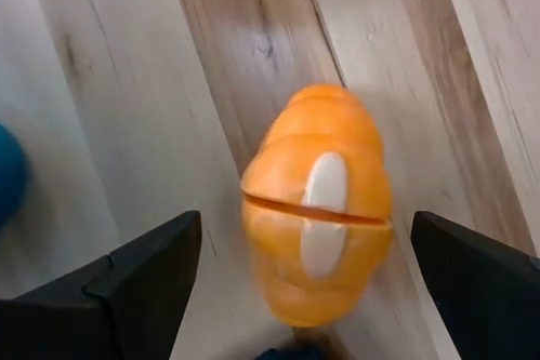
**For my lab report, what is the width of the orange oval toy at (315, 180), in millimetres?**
Approx. 39mm

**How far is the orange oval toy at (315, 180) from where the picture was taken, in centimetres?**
Approx. 8cm

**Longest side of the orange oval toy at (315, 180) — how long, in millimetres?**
Approx. 65mm

